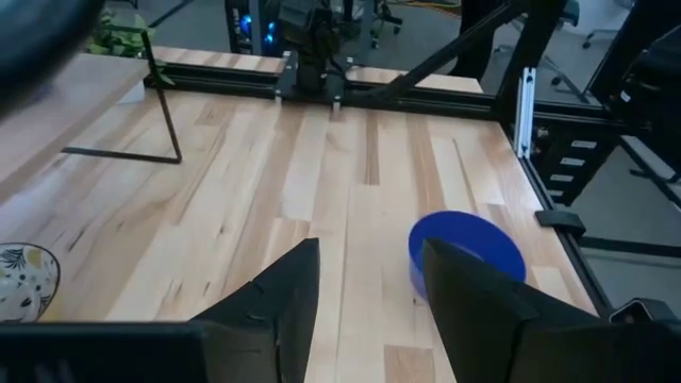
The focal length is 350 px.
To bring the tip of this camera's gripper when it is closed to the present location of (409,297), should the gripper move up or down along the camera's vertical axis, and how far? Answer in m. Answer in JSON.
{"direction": "down", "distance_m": 0.091}

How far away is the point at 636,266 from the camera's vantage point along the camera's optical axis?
5.294 feet

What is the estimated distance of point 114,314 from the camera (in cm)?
32.7

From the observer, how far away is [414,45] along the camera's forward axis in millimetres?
3352

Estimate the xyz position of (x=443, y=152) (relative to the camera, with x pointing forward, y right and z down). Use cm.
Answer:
(57.7, 16.8, -7.1)

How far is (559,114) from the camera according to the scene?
667 millimetres

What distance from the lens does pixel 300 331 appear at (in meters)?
0.076

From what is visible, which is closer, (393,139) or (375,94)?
(393,139)

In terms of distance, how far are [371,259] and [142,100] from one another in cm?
51.4

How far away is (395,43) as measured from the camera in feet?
11.038

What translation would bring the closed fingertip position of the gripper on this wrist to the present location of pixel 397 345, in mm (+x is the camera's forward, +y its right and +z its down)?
(218, 42, 124)

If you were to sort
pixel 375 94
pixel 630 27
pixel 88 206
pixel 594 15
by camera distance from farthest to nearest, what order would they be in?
pixel 594 15 → pixel 630 27 → pixel 375 94 → pixel 88 206

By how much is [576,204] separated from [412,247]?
1.963 meters

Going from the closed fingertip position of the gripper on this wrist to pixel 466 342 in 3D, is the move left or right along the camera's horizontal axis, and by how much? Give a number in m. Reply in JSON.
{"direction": "right", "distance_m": 0.018}

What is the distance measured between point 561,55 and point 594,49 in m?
0.677

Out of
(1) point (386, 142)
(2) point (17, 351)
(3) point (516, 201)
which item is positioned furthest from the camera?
(1) point (386, 142)

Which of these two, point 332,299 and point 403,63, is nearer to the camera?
point 332,299

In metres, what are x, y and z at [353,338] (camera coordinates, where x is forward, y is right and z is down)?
(0.329, 0.011, 0.138)

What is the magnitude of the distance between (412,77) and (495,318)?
627mm

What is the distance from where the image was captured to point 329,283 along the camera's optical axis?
1.223ft

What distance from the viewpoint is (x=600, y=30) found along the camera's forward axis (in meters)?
3.844

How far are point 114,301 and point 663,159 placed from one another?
3093mm

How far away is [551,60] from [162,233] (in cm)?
418.5

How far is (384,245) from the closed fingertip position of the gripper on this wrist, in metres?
0.315

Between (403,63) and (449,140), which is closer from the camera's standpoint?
(449,140)

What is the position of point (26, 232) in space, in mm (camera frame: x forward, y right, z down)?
(387, -360, 43)

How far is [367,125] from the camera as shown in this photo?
24.50 inches
